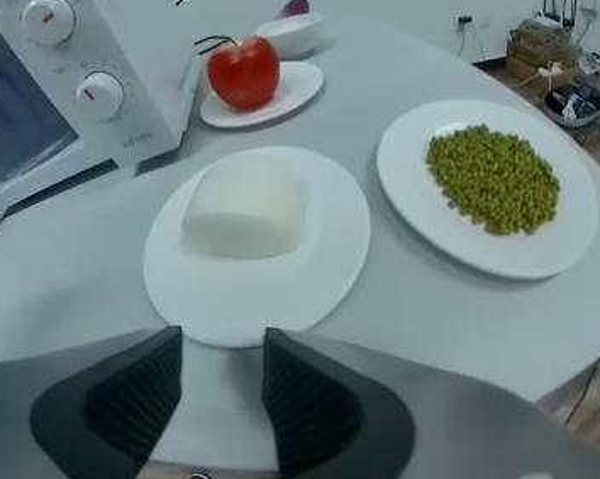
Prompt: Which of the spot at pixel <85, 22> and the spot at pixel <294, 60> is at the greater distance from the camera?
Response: I think the spot at pixel <294, 60>.

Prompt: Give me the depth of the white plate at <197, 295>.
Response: It's roughly 5.8 inches from the lens.

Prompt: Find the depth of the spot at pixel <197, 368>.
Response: Around 5.1 inches.

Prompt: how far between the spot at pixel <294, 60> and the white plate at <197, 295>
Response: Around 13.9 inches.

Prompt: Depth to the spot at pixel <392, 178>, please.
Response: 6.7 inches or so.

